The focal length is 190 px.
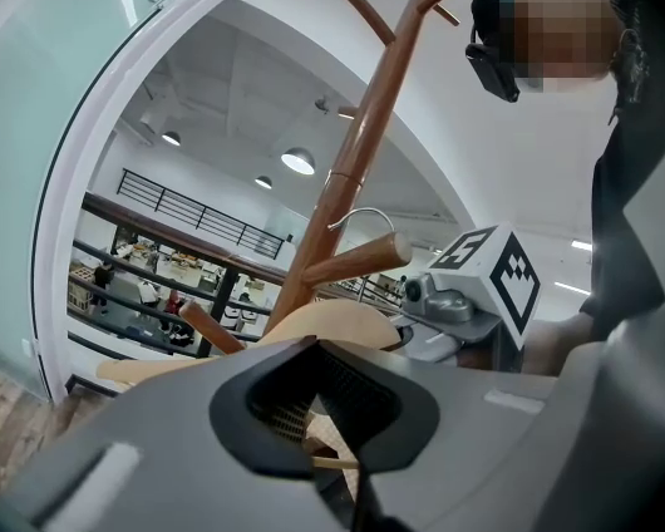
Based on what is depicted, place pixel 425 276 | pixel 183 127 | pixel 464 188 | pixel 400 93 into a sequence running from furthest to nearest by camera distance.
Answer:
1. pixel 183 127
2. pixel 464 188
3. pixel 400 93
4. pixel 425 276

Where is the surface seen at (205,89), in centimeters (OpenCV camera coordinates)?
(-288.9, -405.7, 268.9)

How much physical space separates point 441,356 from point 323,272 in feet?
0.334

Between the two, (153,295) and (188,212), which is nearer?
(153,295)

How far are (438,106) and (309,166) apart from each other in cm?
175.5

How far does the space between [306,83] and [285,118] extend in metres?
1.310

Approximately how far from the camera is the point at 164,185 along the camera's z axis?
450.9 cm

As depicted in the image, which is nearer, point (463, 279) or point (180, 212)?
point (463, 279)

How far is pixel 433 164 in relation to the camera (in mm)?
1337

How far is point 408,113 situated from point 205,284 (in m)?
9.159

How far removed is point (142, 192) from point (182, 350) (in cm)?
712.2

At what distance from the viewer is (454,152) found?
1.443m

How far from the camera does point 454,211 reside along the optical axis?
6.263 feet

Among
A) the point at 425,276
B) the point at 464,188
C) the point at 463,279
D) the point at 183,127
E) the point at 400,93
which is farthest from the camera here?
the point at 183,127

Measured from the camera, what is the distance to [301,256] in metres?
0.153

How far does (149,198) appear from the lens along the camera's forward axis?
438.4cm

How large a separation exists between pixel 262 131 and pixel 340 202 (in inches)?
220.46

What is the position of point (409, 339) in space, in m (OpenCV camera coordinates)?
(0.058, 0.055, 0.135)

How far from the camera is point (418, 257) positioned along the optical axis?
749.8 centimetres

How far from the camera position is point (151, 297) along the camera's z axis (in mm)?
4226

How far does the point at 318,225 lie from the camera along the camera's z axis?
0.151 m

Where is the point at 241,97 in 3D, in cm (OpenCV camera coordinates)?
(-192.2, -365.8, 288.3)

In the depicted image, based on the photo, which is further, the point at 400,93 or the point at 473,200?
the point at 473,200
